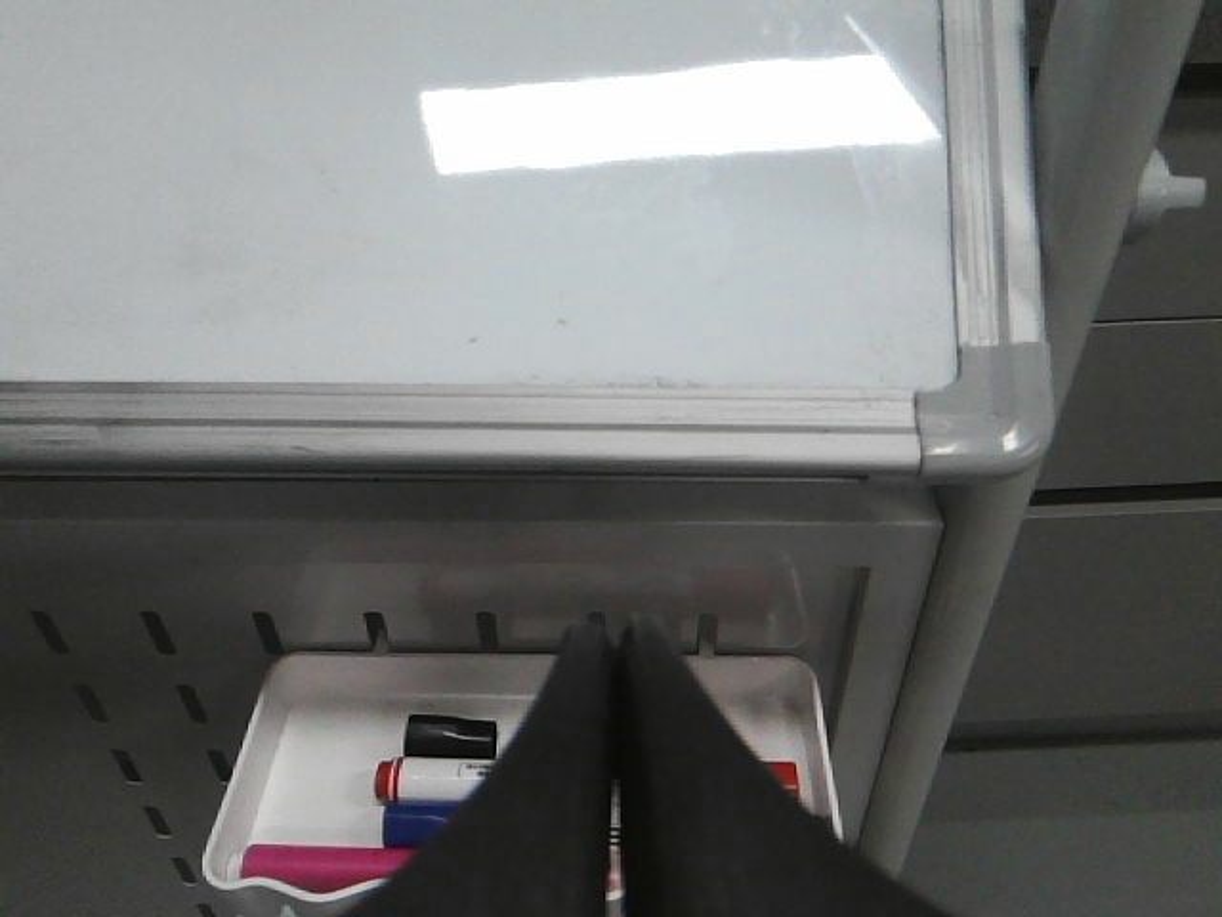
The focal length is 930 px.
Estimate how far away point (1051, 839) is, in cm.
104.9
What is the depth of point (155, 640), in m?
0.346
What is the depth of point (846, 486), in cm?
28.6
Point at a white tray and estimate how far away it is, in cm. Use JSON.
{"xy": [304, 696], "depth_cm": 34.6}
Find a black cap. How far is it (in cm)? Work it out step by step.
Position in the image: (449, 734)
Edges: (406, 735), (497, 739)
Size in pixels = √((497 − 406)² + (739 − 735)²) = 91 px
True size ≈ 3.3 cm
Distance = focal length × true size ÷ size in pixels = 930 × 3.3 ÷ 91 = 33.7 cm
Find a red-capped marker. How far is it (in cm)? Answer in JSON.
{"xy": [434, 776], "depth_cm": 32.5}
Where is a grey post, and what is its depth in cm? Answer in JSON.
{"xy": [993, 574], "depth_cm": 29.5}
